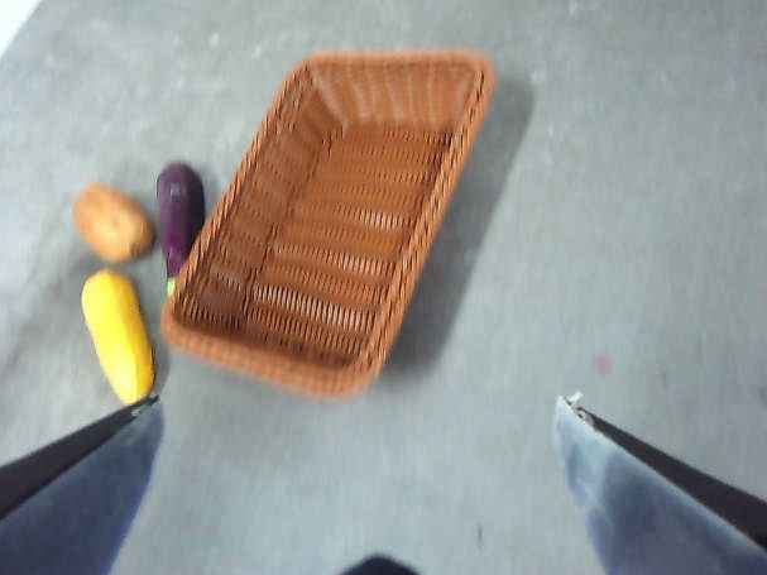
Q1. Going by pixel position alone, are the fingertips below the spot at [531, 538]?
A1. no

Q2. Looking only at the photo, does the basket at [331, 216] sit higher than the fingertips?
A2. yes

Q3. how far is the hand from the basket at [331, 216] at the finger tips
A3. about 381 millimetres

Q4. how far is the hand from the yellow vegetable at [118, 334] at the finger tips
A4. about 421 millimetres

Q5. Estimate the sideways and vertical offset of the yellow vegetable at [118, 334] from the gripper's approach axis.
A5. left: 219 millimetres / down: 132 millimetres

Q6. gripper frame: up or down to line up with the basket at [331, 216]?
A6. down

